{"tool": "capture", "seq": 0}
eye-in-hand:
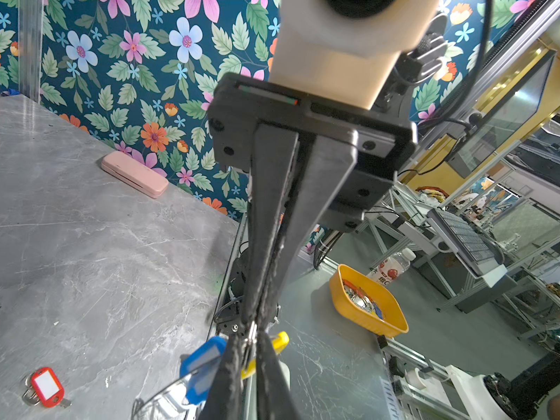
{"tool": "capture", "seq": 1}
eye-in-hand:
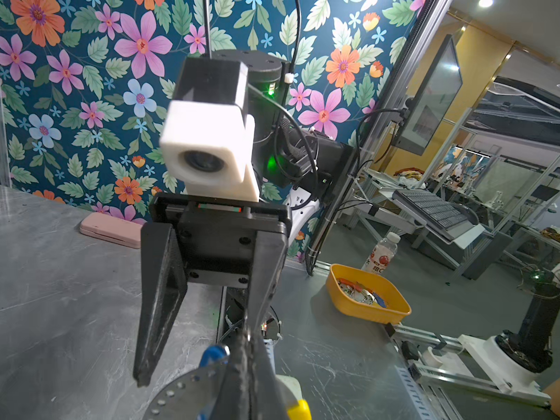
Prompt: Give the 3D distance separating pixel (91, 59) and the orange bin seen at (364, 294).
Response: 102.5cm

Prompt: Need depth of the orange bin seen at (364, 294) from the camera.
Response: 82.3cm

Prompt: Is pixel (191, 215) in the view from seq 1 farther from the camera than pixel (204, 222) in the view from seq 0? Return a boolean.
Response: false

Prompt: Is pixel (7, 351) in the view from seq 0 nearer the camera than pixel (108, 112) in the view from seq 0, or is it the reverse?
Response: pixel (7, 351) in the view from seq 0

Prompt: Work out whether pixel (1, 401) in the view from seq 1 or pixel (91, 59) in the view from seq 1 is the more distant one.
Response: pixel (91, 59) in the view from seq 1

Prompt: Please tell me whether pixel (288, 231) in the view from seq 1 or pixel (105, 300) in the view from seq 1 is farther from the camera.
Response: pixel (105, 300) in the view from seq 1

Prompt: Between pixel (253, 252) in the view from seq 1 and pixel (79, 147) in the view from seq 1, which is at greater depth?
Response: pixel (79, 147) in the view from seq 1

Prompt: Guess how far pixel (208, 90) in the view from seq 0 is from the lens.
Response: 63.0cm

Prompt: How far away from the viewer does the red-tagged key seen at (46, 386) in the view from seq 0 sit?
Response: 26.0cm

